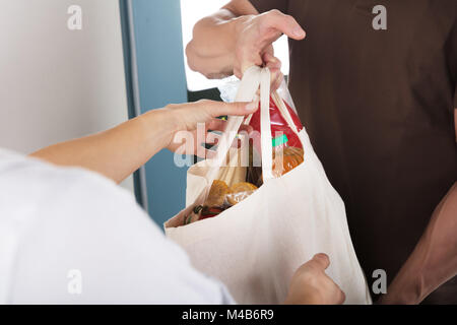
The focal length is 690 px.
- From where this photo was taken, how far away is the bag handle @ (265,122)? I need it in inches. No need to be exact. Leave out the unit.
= 46
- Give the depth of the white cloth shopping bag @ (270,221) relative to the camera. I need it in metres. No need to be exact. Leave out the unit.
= 1.15
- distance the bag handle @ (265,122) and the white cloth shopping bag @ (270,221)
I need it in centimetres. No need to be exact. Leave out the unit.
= 17
